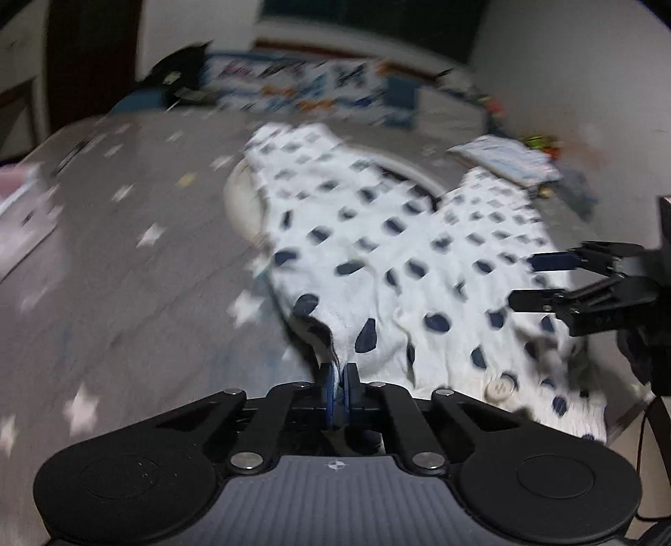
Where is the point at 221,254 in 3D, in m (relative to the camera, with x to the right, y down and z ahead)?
(-0.091, -0.032, 0.231)

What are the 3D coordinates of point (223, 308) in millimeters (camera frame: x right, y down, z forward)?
(-76, 9, 196)

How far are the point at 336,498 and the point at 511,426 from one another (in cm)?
5.2

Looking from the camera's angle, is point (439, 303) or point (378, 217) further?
point (378, 217)

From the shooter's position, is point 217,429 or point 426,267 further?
point 426,267

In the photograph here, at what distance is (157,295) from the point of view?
19.0cm

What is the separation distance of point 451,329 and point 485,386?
4.7 cm

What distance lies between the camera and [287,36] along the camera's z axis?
176.8 centimetres

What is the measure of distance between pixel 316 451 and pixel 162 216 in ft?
0.784

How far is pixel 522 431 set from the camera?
65 mm

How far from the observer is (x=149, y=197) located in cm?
26.5

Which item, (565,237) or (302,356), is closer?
(302,356)

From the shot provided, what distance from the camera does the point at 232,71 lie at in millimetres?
1404

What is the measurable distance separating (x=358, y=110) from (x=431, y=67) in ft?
3.904

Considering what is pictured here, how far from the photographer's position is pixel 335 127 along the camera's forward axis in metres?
0.525

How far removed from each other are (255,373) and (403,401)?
4.08 inches

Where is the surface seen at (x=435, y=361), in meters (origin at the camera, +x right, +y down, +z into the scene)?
(0.059, 0.040, 0.181)

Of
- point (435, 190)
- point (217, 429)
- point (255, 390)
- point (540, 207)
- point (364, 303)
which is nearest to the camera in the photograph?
point (217, 429)

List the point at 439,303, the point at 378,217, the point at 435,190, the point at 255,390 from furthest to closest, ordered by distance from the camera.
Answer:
the point at 435,190 → the point at 378,217 → the point at 439,303 → the point at 255,390

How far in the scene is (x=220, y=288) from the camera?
207mm

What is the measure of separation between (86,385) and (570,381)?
33.8 centimetres

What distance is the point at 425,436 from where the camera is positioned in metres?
0.070

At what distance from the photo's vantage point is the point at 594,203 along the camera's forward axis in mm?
1401
